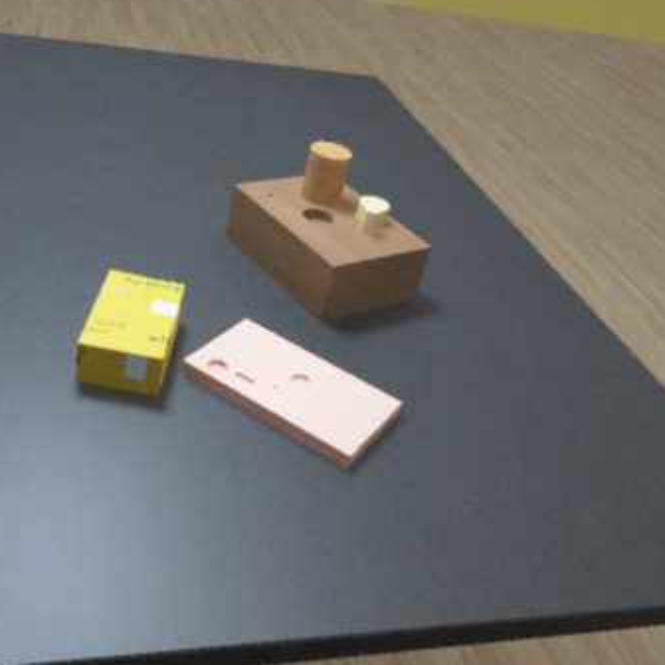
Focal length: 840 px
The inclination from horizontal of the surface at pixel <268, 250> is 90 deg.
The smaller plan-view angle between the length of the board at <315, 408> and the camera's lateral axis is 30 deg.
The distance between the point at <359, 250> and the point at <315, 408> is 239 millimetres.
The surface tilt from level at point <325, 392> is 0 deg.
